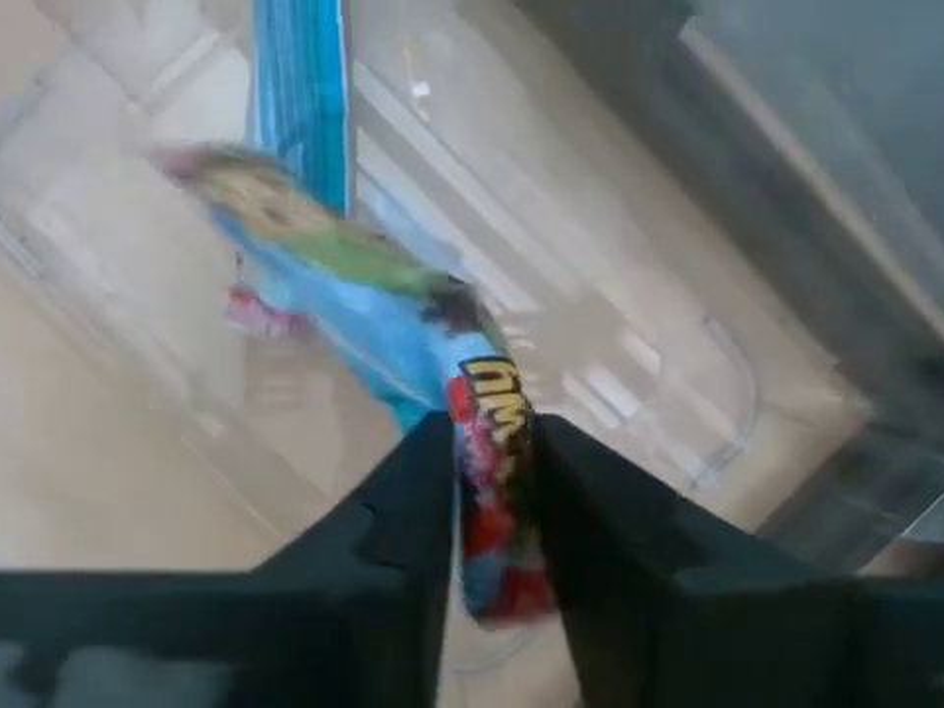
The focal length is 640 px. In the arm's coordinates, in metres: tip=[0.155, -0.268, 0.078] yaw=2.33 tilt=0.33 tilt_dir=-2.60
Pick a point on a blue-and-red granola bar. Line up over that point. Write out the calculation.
Blue-and-red granola bar: pixel (469, 443)
Spot straight below the gripper: (493, 460)
Gap right in the picture ≈ -0.005 m
Gap up in the picture ≈ 0.005 m
Picture right, in the arm's axes = (cos(yaw), sin(yaw)) = (cos(2.33), sin(2.33)) = (-0.688, 0.725)
Picture up, in the arm's axes = (-sin(yaw), cos(yaw)) = (-0.725, -0.688)
Move = gap right * picture right + gap up * picture up = -0.005 * (-0.688, 0.725) + 0.005 * (-0.725, -0.688) = (0.000, -0.007) m
New position = tip + move = (0.155, -0.268) + (0.000, -0.007) = (0.155, -0.275) m
Distance to move = sqrt(0.000^2 + (-0.007)^2) = 0.007 m
Lined up already (within 0.02 m)? 0.007 < 0.02, so yes
